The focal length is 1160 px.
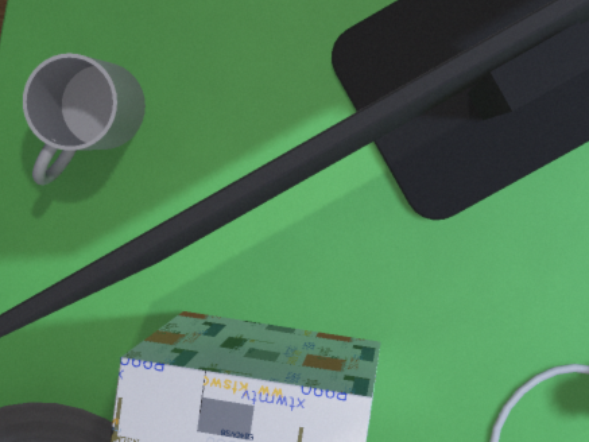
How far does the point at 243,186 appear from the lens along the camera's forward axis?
0.49 m

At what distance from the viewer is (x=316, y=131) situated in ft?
3.06

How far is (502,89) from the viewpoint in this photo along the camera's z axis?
639mm

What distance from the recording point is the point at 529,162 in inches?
35.66

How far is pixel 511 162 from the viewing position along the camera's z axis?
0.91 metres

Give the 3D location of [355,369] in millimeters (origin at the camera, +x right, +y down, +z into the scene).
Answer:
(42, 104, 811)

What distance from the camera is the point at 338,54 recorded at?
3.002 feet

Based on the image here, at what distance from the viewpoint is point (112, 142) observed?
2.965 ft

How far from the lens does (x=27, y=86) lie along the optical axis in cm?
86.0

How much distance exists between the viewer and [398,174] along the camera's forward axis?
917 millimetres
